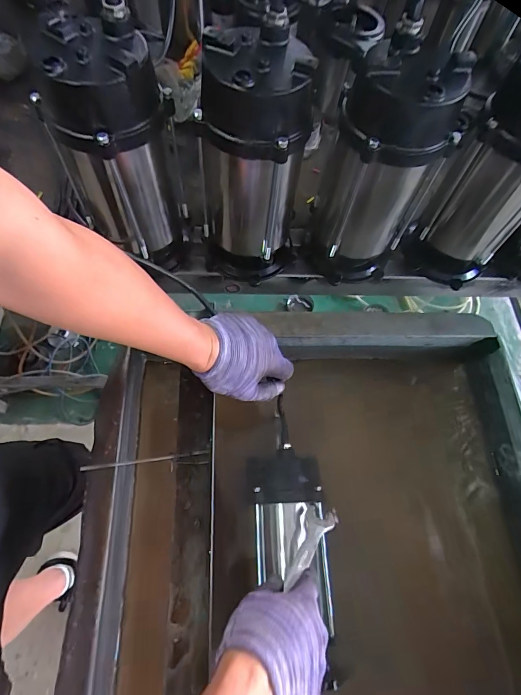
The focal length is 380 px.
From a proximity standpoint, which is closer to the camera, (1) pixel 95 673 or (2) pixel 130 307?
(2) pixel 130 307

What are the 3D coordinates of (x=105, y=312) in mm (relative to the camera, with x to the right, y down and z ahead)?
(-122, -27, 296)

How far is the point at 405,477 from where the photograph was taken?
58.5 cm

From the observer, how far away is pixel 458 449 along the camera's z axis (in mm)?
589

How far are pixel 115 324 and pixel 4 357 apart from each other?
1.307 metres

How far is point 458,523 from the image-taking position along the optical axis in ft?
1.822

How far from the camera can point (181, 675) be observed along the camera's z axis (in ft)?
1.284

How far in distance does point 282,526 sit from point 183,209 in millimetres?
485

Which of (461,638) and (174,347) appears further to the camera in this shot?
(461,638)

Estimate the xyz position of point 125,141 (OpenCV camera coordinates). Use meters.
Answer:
(-0.138, -0.211, 0.386)

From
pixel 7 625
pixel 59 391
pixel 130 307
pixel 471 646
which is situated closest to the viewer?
pixel 130 307

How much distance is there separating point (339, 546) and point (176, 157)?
76.8 centimetres

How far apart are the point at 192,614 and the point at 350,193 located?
20.69 inches

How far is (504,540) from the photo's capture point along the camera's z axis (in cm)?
54.8

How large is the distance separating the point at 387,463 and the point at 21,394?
123.4 centimetres

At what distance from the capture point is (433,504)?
1.860ft

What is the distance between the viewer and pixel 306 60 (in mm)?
364

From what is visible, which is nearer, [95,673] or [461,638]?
[95,673]

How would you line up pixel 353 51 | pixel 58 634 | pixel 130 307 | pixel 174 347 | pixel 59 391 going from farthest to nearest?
pixel 59 391, pixel 58 634, pixel 353 51, pixel 174 347, pixel 130 307

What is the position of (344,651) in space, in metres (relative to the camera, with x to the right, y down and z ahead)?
(0.113, 0.408, 0.506)

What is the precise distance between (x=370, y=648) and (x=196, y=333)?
48.1cm

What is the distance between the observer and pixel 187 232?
633mm

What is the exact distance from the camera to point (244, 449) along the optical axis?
0.666m
